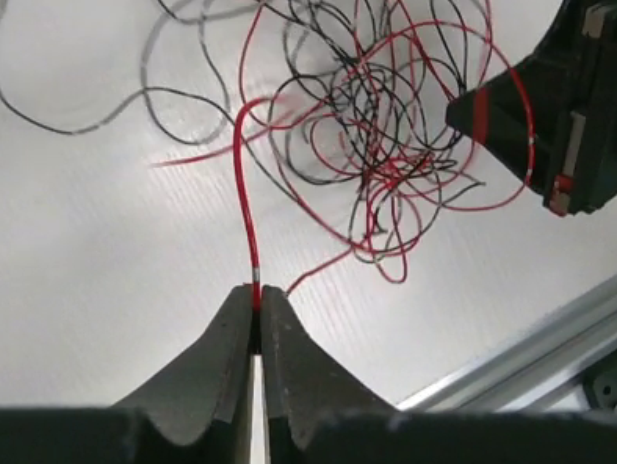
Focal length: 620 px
### Need the closer of the spot at pixel x=227, y=408 and the spot at pixel x=301, y=124 to the camera.
The spot at pixel x=227, y=408.

### Identify whichever of the spot at pixel x=303, y=68 and the spot at pixel x=531, y=88 lies farther from the camera.
The spot at pixel x=303, y=68.

### Please tell me the depth of the spot at pixel x=41, y=146 as seen from the camera.
312 mm.

### Kindly provide the distance between the spot at pixel x=301, y=124 and the spot at pixel x=303, y=68.
32 mm.

### What's the length of the vector from the spot at pixel x=41, y=146 to the spot at pixel x=396, y=135?
203 mm.

### Need depth of the spot at pixel x=396, y=135 from the camera.
374 mm.

### From the camera, how far is the spot at pixel x=173, y=243?
339 mm.

### Work out how far the spot at pixel x=173, y=243 is from the spot at pixel x=531, y=88.
197 mm.

